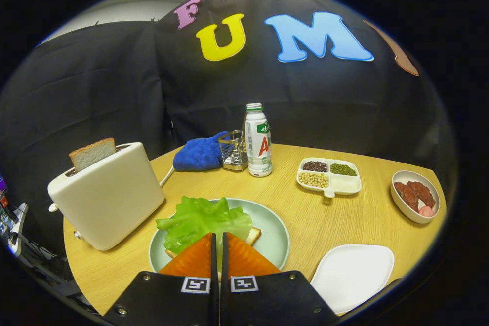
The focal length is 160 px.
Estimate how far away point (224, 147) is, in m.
0.45
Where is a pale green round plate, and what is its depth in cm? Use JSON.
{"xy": [272, 245], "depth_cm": 20.1}
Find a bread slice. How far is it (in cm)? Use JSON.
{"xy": [88, 155], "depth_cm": 21.3}
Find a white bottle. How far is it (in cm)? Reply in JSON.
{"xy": [257, 125], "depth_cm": 35.0}
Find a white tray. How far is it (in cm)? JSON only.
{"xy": [345, 184], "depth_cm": 28.2}
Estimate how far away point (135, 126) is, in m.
0.90
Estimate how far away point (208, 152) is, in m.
0.48
